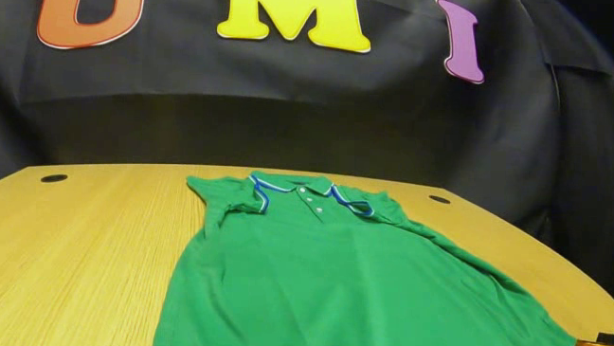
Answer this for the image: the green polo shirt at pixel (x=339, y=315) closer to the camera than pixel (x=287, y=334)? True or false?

false

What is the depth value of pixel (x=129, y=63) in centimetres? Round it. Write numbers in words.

fifty-five centimetres

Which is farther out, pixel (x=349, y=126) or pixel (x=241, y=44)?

pixel (x=349, y=126)

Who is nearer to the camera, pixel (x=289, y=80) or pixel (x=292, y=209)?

pixel (x=292, y=209)

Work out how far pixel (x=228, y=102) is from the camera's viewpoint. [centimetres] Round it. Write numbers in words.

sixty-four centimetres

